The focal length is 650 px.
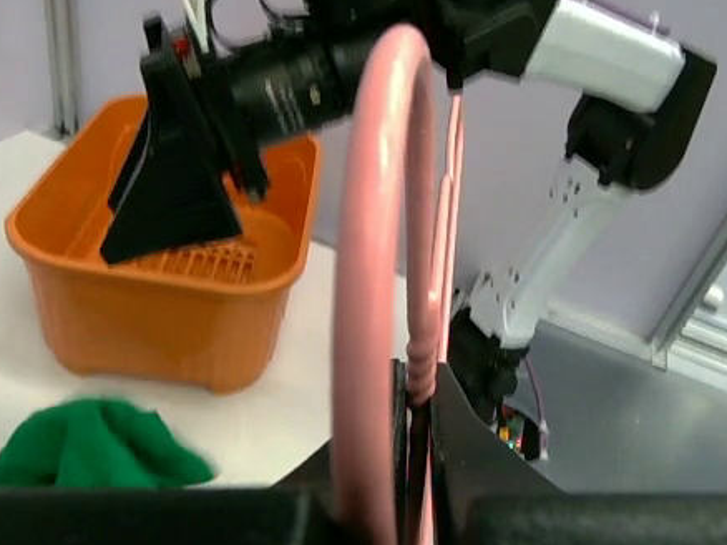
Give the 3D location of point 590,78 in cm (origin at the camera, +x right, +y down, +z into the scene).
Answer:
(16.5, -14.1, 46.0)

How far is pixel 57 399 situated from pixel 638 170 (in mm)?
598

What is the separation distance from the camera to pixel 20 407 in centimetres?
66.0

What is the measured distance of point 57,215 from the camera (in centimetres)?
73.7

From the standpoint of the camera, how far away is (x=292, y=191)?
92.8 cm

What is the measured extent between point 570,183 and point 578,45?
17.6 cm

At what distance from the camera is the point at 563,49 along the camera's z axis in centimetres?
42.2

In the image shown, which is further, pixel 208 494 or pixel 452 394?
pixel 452 394

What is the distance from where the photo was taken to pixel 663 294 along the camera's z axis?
916mm

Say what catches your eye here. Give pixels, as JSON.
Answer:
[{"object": "hanger", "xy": [389, 238]}]

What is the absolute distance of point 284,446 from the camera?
68.1 centimetres

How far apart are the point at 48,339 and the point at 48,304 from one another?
0.200 feet

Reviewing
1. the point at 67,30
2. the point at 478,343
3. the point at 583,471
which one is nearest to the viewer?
the point at 478,343

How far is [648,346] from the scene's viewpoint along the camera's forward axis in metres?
0.942

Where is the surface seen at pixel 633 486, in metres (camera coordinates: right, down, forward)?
(0.317, 0.251, 0.723)

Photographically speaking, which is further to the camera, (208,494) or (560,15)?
(560,15)

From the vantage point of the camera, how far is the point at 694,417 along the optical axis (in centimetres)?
83.9

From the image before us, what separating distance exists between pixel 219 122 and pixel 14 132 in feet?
2.819
